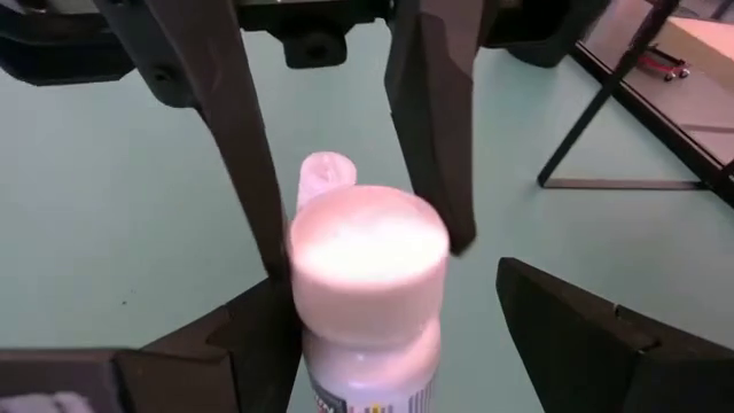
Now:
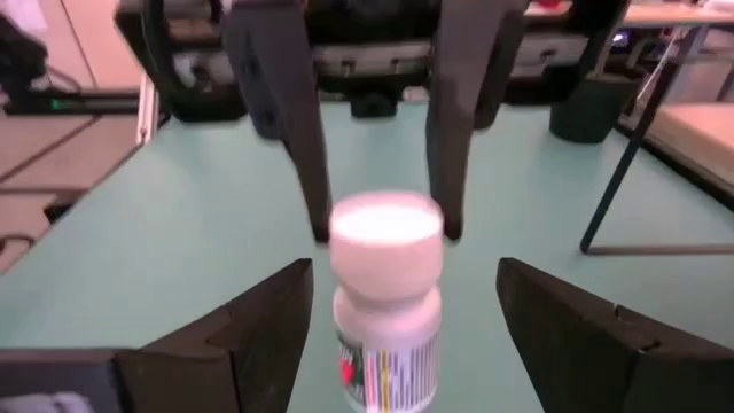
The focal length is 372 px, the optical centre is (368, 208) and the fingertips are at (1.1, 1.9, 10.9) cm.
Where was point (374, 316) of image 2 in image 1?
[360, 362]
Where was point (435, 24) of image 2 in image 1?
out of view
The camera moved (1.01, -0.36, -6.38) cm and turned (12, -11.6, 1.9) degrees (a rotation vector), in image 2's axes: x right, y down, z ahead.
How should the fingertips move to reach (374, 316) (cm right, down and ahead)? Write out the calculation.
Match in image 1: (360, 362)
Lens distortion: small
With the camera's turn undone = (360, 362) rotated by (-12, 11.6, -1.9) degrees = (447, 467)
Shift in y = 467 − 316 = 151 px
Pixels from centre = 467 − 208 = 259 px
Depth = (focal length × move down − pixels from centre × move ahead) / shift = (372 × (-0.36) − 259 × (-6.38)) / 151 = (-133.92 − (-1652.42)) / 151 = 1518.5 / 151 = 10.1 cm
Right of the camera = (x − centre x) × depth / focal length = (374 − 368) × 10.1 / 372 = 0.2 cm
Down from the camera = (y − centre y) × depth / focal length = (316 − 208) × 10.1 / 372 = 2.9 cm
From the fingertips = (right, down, depth) − fingertips = (0.2, 2.9, 10.1) − (1.1, 1.9, 10.9) = (-0.9, 1.0, -0.8) cm
Between the fingers? yes
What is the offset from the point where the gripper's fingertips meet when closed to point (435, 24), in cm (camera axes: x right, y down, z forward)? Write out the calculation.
Match in image 1: out of view, so can't triangulate
Estimated depth ≈ 13.9 cm
Right of the camera = (x − centre x) × depth / focal length = (435 − 368) × 13.9 / 372 = 2.5 cm
Down from the camera = (y − centre y) × depth / focal length = (24 − 208) × 13.9 / 372 = -6.9 cm
From the fingertips = (right, down, depth) − fingertips = (2.5, -6.9, 13.9) − (1.1, 1.9, 10.9) = (1.4, -8.8, 3.0) cm
Between the fingers? no
